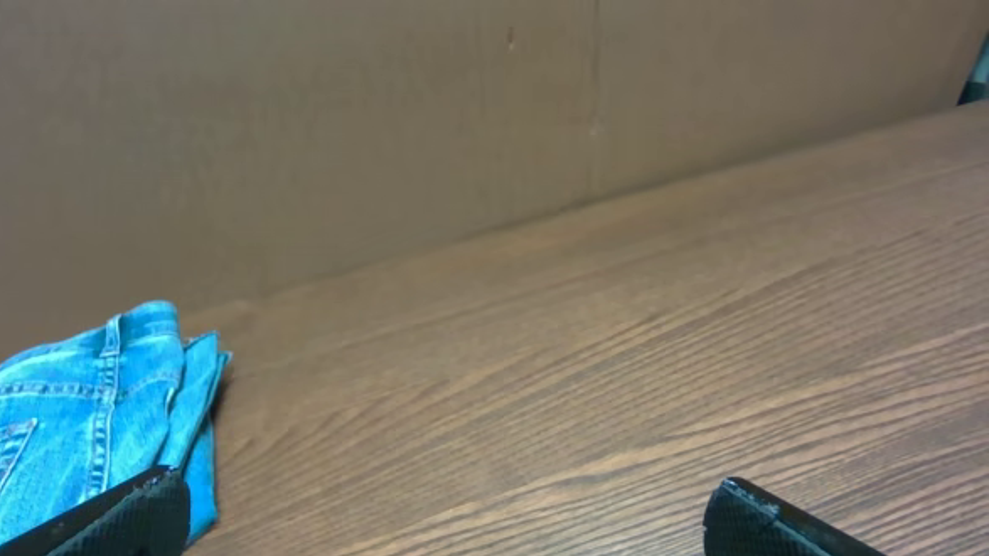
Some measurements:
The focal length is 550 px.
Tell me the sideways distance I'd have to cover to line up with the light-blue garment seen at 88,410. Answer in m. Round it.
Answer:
My estimate is 0.25 m left.
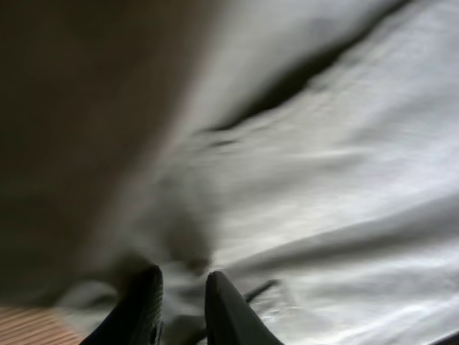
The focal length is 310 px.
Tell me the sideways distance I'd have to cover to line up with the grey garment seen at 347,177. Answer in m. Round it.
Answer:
My estimate is 0.06 m right.
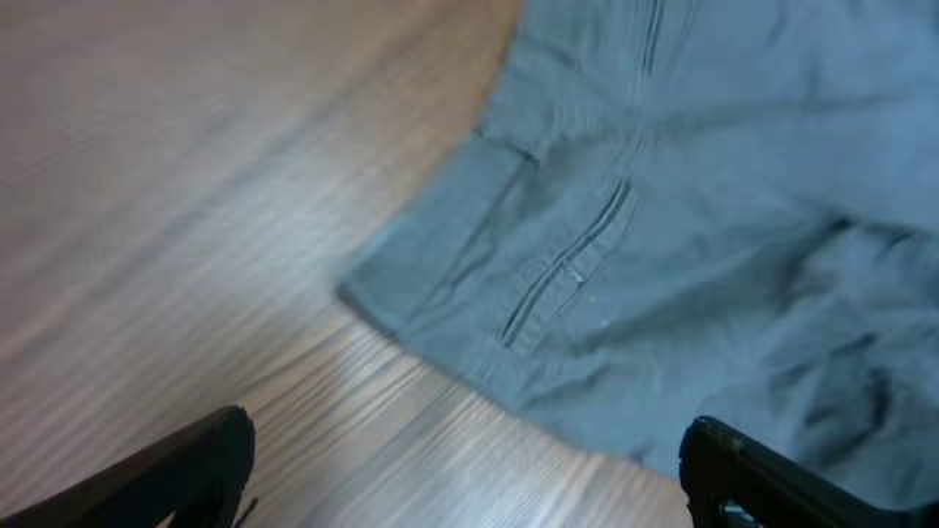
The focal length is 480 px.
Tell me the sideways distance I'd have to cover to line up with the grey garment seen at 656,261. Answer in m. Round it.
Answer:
My estimate is 0.13 m right.
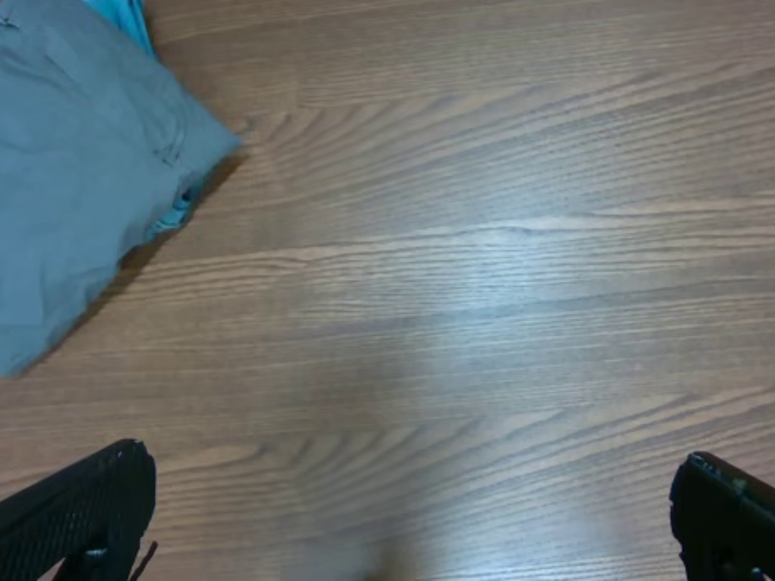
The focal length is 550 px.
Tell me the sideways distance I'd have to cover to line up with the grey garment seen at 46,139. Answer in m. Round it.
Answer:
My estimate is 0.27 m left.
